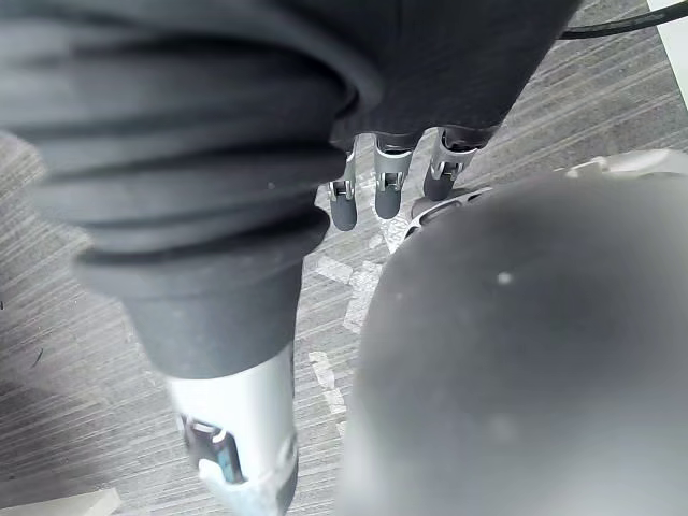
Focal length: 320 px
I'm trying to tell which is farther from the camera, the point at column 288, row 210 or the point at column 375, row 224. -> The point at column 375, row 224.
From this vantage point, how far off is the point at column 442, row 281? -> About 0.127 metres.
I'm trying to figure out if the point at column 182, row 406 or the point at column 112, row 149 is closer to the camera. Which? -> The point at column 112, row 149.
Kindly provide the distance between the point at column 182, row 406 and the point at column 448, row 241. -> About 0.120 metres.
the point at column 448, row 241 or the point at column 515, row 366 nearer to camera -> The point at column 515, row 366.
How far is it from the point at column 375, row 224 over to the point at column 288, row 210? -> About 0.598 metres.
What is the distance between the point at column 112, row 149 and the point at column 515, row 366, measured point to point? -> About 0.105 metres.
